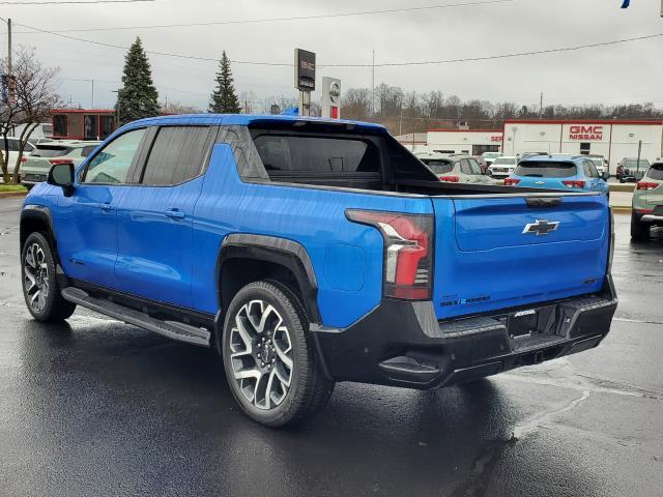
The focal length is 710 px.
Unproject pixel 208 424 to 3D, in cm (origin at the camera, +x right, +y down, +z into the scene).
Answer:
(-73, 104, 421)

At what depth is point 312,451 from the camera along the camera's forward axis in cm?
384

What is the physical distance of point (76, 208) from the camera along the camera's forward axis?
586 centimetres

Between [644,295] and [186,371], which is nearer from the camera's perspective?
[186,371]

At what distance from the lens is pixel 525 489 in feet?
11.3

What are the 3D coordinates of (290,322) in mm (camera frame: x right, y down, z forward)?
(-226, 408, 3926)

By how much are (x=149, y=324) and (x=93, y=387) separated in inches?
22.2

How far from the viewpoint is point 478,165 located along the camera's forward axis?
21.9 m

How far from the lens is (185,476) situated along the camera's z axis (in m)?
3.52

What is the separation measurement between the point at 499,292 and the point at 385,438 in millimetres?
1064

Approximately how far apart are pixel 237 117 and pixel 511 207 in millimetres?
1915

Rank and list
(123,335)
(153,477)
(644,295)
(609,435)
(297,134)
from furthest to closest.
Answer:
(644,295)
(123,335)
(297,134)
(609,435)
(153,477)

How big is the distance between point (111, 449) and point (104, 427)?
35 cm

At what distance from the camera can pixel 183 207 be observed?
4.66m

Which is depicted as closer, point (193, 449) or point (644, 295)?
point (193, 449)

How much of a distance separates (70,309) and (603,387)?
460 cm

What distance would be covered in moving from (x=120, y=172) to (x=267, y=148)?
1.41 meters

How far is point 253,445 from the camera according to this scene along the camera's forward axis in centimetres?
391

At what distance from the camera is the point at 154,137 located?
529cm

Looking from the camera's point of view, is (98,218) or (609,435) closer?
(609,435)

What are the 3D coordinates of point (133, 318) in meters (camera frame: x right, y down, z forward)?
(-1.42, 0.50, 5.10)

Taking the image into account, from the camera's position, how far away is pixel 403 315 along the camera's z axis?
135 inches

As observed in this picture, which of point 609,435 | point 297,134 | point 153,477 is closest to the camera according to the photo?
point 153,477
